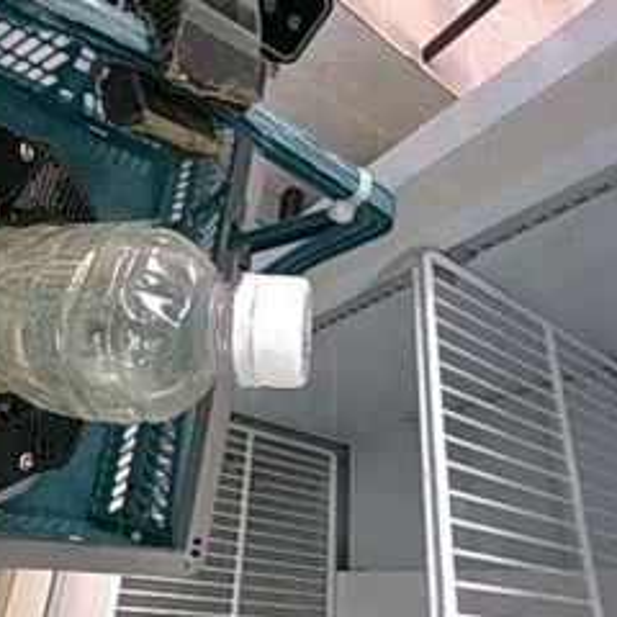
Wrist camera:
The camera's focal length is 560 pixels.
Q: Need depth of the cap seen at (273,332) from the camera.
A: 13.8 cm
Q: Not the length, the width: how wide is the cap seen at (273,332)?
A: 2.1 cm
